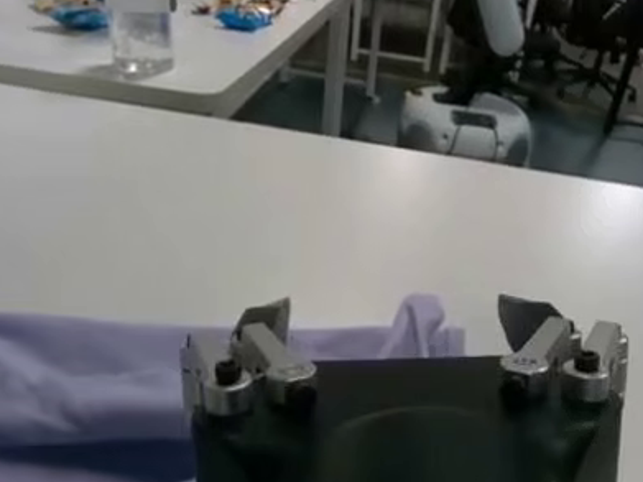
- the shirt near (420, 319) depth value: 31.4 cm.
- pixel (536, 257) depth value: 39.4 cm.
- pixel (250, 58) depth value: 77.9 cm.
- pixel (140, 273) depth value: 36.1 cm.
